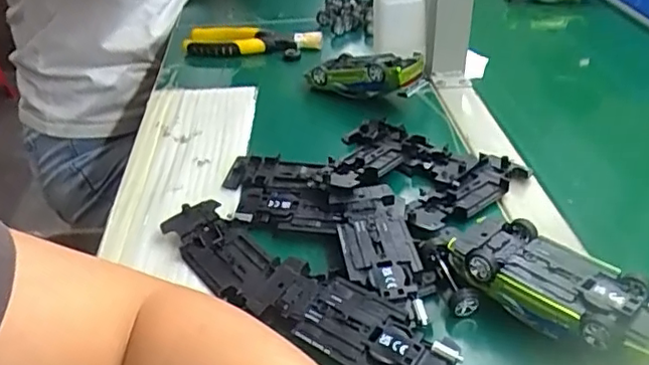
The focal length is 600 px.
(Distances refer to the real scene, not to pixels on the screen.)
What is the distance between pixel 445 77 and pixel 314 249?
312 millimetres

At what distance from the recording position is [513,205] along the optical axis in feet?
1.561

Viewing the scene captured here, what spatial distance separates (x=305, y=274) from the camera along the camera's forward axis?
389 mm

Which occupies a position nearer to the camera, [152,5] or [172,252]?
[172,252]

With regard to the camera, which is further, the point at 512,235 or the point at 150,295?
the point at 512,235

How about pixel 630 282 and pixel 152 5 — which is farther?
pixel 152 5

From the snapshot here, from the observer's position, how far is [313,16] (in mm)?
838

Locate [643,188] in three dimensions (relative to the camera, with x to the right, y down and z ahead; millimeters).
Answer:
(458, 9, 841)

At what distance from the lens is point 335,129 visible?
22.65 inches

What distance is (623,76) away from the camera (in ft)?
2.595

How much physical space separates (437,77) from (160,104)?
0.960 ft

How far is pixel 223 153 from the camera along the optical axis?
545 mm

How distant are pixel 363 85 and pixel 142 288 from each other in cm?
35.8

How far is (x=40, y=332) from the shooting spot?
0.825ft

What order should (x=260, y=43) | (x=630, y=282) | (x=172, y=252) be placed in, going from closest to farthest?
1. (x=630, y=282)
2. (x=172, y=252)
3. (x=260, y=43)

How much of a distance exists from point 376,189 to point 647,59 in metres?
0.522

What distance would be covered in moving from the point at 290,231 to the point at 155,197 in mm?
122

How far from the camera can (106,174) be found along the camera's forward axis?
85.9 centimetres

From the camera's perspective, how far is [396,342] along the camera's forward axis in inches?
13.27

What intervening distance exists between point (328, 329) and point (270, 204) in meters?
0.132

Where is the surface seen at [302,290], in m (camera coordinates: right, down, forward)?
(-0.013, 0.066, 0.374)

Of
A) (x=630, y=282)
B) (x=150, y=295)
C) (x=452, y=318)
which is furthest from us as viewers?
(x=452, y=318)

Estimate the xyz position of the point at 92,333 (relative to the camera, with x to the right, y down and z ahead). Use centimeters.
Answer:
(-9.8, 6.4, 26.2)
